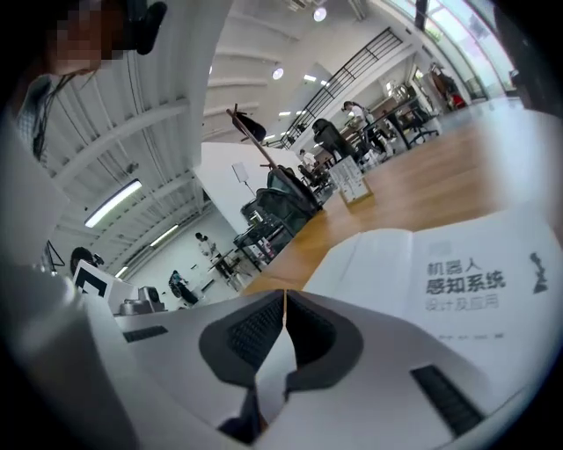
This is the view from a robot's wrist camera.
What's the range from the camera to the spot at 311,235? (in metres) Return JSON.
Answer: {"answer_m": 0.460}
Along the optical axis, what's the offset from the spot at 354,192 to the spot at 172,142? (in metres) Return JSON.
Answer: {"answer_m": 1.246}
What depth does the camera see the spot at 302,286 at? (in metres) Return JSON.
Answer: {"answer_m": 0.256}
